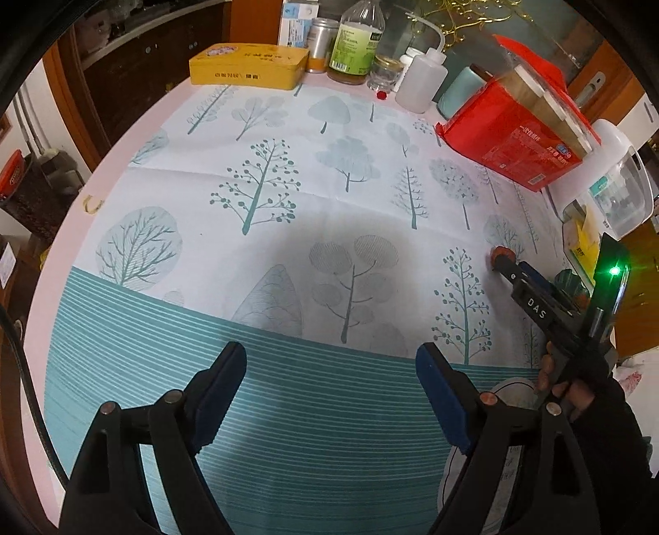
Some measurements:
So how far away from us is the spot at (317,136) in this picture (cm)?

27.3 cm

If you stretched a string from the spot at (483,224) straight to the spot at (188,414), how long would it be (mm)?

358 mm

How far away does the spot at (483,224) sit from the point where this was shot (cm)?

28.9 cm

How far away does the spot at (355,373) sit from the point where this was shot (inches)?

7.4 in

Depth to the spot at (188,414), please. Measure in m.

0.065 m

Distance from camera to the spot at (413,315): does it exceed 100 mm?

yes

